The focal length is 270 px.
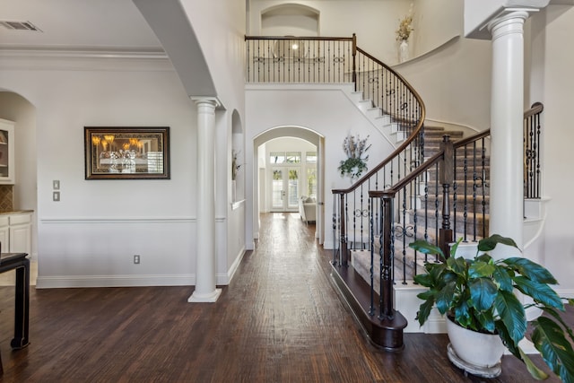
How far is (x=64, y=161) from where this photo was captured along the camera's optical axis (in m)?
3.50

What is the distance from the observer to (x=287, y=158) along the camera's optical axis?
12930 mm

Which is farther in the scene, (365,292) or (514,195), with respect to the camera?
(365,292)

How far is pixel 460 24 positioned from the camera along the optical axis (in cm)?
527

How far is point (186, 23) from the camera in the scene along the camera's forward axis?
2156 mm

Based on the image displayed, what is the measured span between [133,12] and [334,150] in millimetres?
3935

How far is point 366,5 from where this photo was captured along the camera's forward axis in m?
7.18

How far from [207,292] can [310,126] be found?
3793mm

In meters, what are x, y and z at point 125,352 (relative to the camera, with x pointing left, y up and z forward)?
(1.27, -1.26, 2.15)

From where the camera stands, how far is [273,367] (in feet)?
6.42

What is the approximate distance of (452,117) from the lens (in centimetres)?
550

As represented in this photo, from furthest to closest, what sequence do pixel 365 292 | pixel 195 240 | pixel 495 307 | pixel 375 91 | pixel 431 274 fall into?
pixel 375 91
pixel 195 240
pixel 365 292
pixel 431 274
pixel 495 307

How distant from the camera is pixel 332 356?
207 cm

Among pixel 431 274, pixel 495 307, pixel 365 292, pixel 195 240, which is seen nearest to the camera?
pixel 495 307

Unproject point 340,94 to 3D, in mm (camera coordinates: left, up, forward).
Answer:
(-1090, 1979, 5590)

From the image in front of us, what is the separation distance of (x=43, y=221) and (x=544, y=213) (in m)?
5.75

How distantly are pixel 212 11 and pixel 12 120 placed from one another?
168 inches

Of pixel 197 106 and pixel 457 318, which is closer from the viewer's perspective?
pixel 457 318

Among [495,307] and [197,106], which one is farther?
[197,106]

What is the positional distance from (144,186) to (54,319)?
165cm

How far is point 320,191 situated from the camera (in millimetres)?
6164

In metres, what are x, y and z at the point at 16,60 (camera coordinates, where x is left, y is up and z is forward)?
(3.39, 1.64, 3.43)

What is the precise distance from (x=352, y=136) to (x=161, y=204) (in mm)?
3764
